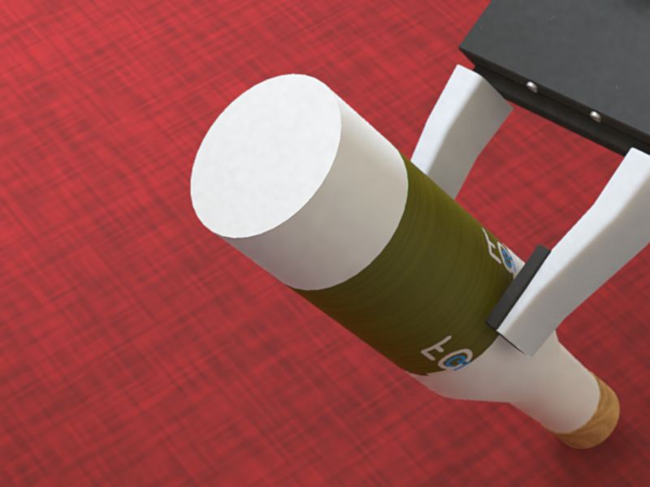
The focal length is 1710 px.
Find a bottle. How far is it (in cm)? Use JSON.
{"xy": [382, 252], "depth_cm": 56.1}
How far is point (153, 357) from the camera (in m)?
0.76
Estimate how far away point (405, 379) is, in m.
0.74
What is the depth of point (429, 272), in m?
0.58
